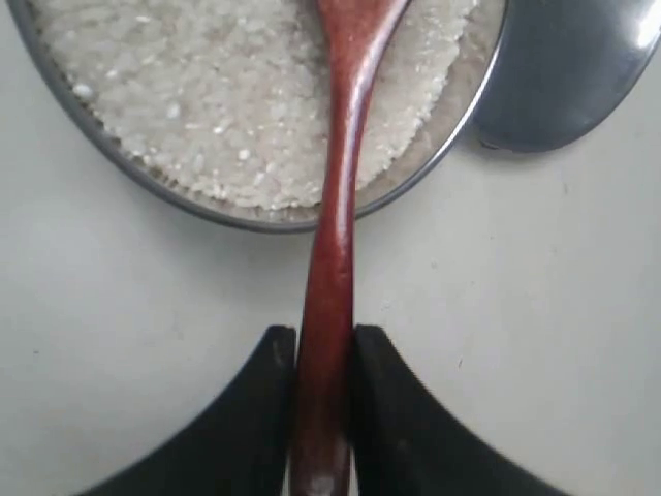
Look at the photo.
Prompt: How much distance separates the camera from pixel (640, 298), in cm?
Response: 41.6 centimetres.

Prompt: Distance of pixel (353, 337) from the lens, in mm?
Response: 110 millimetres.

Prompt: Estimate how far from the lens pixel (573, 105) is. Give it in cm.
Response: 28.0 centimetres.

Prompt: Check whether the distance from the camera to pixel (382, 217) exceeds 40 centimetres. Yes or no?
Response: No.

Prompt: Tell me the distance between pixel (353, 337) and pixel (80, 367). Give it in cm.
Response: 13.0 centimetres.

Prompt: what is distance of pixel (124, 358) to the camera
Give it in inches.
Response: 7.8 inches.

